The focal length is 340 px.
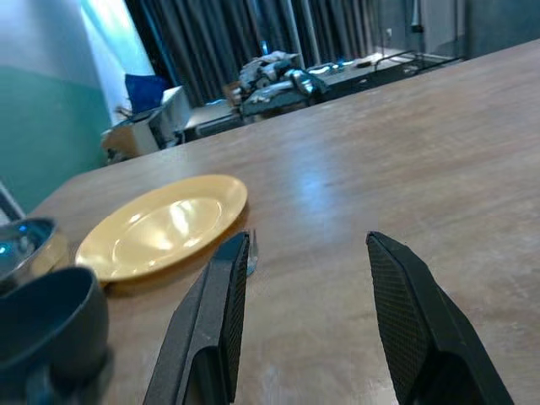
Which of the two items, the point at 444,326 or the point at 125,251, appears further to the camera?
the point at 125,251

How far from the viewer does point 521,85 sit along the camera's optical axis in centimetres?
49.6

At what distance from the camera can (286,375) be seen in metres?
0.204

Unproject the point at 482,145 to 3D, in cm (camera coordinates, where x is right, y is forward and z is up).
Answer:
(23.5, 37.8, 5.7)

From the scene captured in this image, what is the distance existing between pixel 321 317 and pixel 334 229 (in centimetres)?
10.3

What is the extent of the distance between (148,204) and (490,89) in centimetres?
53.1

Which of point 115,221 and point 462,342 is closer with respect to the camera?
point 462,342

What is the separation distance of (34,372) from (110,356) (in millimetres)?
65

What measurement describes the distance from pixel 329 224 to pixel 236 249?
244 millimetres

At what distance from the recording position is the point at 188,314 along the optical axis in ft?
0.241

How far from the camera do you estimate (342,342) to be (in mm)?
212

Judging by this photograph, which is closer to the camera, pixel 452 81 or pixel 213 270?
pixel 213 270

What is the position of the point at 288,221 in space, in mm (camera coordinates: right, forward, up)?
(19, 350, -25)

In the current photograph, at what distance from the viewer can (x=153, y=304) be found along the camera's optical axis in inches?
11.64

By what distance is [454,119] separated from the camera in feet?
1.515

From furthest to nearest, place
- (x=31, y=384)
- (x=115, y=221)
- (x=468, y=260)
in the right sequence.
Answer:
(x=115, y=221), (x=468, y=260), (x=31, y=384)

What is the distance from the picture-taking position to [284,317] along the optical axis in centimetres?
24.2

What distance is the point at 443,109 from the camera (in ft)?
1.652

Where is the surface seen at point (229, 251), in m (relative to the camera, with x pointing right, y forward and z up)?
(-0.011, 0.092, -0.015)

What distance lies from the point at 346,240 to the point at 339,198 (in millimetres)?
76

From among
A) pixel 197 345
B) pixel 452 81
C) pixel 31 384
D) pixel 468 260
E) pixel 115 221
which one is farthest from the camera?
pixel 452 81

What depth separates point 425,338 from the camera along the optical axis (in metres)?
0.069
